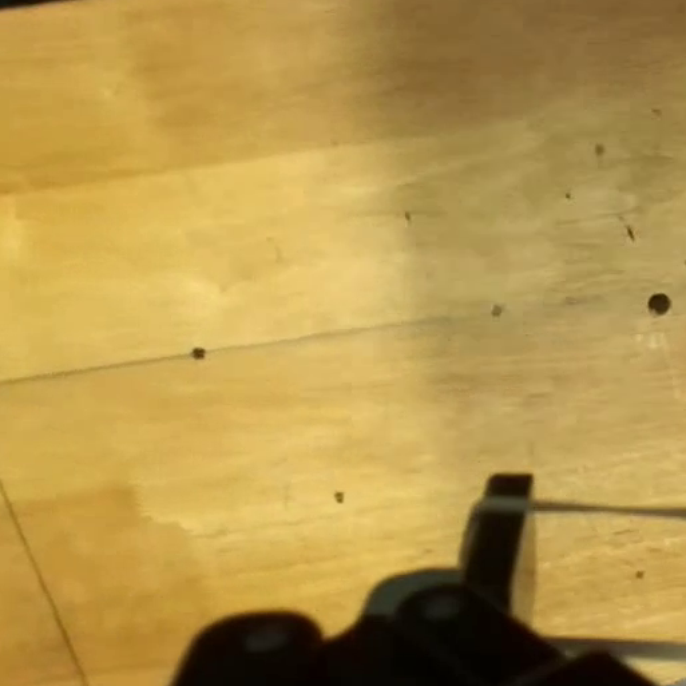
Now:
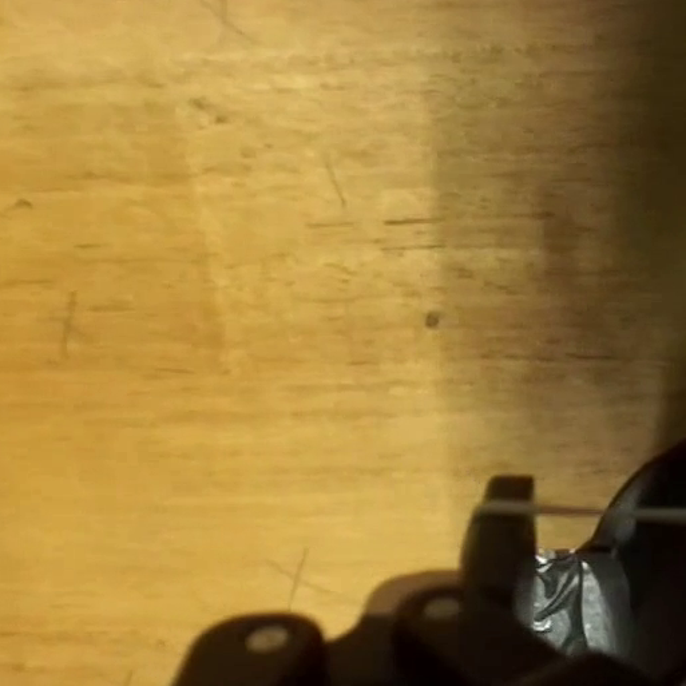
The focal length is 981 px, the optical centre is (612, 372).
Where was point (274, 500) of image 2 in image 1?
hidden
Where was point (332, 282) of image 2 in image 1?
[587, 564]
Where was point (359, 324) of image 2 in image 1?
[602, 581]
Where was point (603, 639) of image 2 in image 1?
out of view
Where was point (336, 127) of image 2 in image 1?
[588, 495]
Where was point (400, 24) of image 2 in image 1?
[618, 447]
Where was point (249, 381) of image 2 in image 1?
[545, 617]
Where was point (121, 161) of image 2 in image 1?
hidden
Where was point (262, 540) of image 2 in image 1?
out of view
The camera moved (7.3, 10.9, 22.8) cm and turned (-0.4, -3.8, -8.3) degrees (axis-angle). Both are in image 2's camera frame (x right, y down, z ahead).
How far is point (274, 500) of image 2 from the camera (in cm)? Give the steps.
Same point in image 1: hidden, so can't triangulate
Estimated depth ≈ 25.6 cm
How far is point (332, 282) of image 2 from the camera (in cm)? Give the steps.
Same point in image 1: (587, 564)
Lens distortion: small
Corrected for the turn = (587, 564) rotated by (0.4, 3.8, 8.3) degrees = (625, 556)
Shift in x = 625 - 332 = 293 px
Pixels from centre = 625 - 612 = 13 px
Depth = (focal length × move right - pixels from centre × move ahead) / shift = (981 × 7.3 - 13 × 22.8) / 293 = (7161.3 - 296.4) / 293 = 6864.9 / 293 = 23.4 cm
